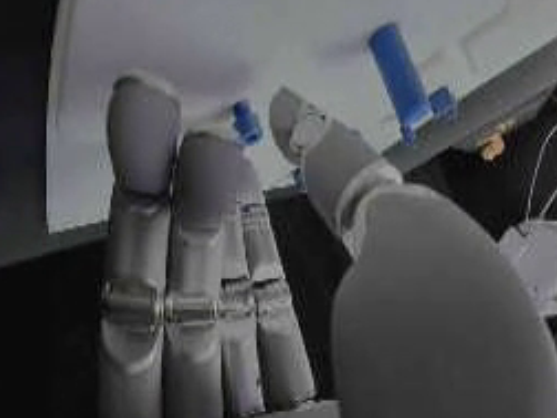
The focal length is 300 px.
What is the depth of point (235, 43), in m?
0.101
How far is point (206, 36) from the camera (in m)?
0.090
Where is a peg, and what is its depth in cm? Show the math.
Position in the image: (394, 76)
Edge pixels: (381, 28), (419, 127)
Span in the image = √((419 - 381)² + (127 - 28)²) = 106 px
Actual span ≈ 4.1 cm
Depth = focal length × actual span / span in the image = 300 × 4.1 / 106 = 11.6 cm
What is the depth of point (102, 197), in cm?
15.5
